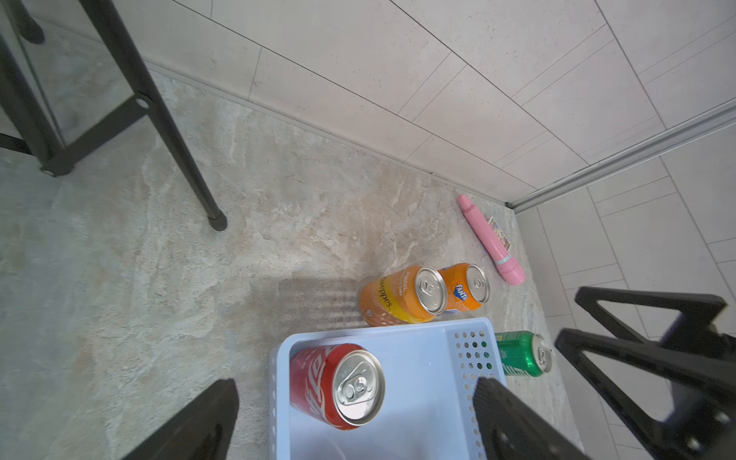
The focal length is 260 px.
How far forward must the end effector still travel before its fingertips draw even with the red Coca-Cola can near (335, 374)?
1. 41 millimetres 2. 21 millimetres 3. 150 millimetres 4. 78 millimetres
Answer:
4
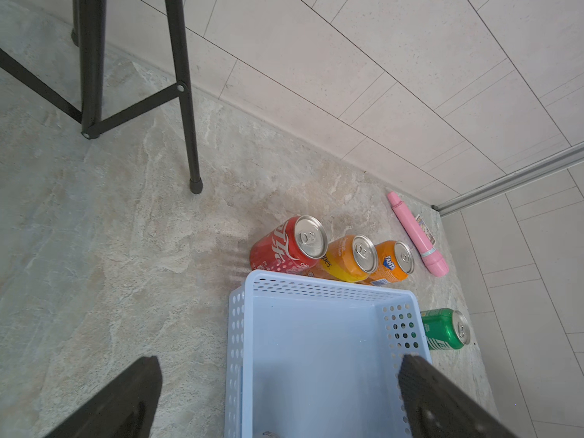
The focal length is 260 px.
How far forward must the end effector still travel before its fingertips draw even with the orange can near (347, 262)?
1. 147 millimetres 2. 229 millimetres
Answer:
2
